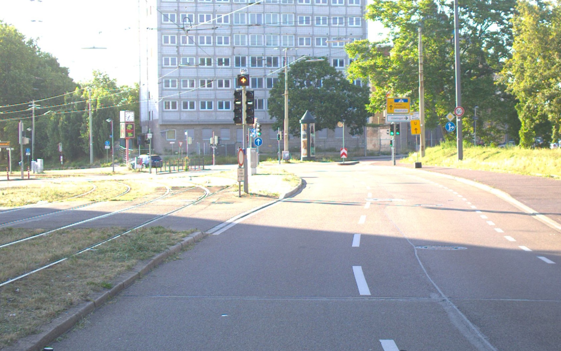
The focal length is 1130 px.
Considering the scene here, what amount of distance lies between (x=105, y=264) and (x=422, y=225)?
11.1m

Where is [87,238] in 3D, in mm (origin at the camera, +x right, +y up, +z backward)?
(-3469, -1121, -20409)

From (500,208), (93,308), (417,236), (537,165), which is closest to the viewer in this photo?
(93,308)

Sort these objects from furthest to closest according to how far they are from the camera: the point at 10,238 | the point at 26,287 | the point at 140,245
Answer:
the point at 10,238
the point at 140,245
the point at 26,287

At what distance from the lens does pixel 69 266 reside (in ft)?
50.6

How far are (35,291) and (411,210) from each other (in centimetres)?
1946

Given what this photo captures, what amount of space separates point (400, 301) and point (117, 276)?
355 cm

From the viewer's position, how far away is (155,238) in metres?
19.8

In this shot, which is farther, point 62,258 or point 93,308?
point 62,258

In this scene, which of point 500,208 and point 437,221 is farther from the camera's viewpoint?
point 500,208

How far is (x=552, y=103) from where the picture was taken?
69.7 metres

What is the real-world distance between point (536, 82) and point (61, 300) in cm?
6295

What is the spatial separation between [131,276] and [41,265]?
1.85 m

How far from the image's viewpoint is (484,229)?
24.1 meters

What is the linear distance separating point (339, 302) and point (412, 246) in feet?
22.8

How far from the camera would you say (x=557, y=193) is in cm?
3740

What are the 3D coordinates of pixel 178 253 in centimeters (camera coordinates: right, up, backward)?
(-152, -115, -1696)

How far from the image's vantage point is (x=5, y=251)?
17.7 m

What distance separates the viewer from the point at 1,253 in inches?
689

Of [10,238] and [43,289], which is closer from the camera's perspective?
[43,289]

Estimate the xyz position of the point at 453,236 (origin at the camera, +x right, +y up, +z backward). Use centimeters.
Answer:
(339, -119, -2218)

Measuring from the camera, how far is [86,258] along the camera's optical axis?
1640 centimetres

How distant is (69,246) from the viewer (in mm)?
18751
